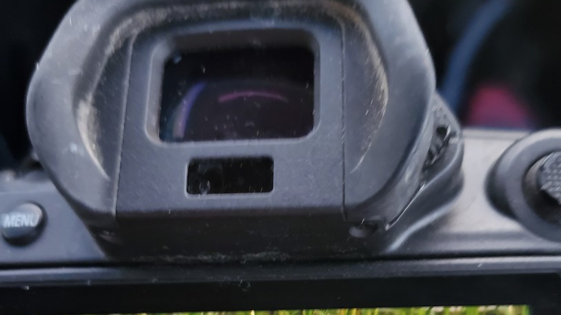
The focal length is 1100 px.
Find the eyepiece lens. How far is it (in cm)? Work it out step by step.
Pixel: (237, 94)
Edges: (161, 103), (312, 87)
Size in the image = √((312 - 161)² + (103 - 87)²) = 152 px
True size ≈ 1.8 cm
Depth = focal length × true size / size in the image = 1100 × 1.8 / 152 = 13.0 cm
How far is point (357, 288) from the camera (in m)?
0.13
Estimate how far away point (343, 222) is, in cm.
12.1
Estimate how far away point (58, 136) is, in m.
0.12
